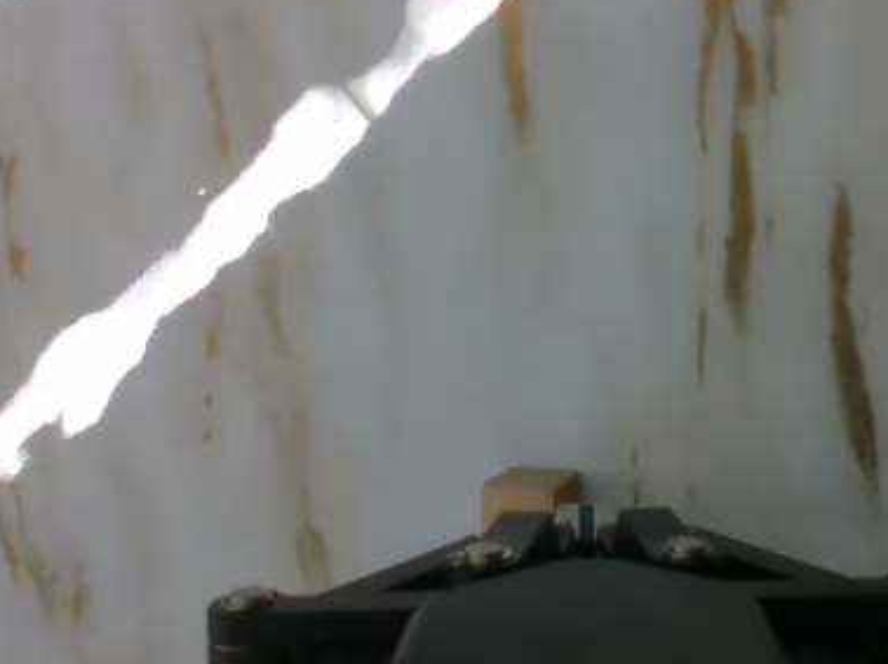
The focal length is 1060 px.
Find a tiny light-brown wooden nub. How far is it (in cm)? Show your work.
Position in the image: (527, 489)
Edges: (483, 502), (579, 478)
Size in the image = √((579 - 483)² + (502 - 478)²) = 99 px
Physical size ≈ 2.5 cm
Depth = focal length · physical size / size in the image = 1060 · 2.5 / 99 = 26.8 cm
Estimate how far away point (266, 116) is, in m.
0.305
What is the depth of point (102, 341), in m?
0.323
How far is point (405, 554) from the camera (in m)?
0.292
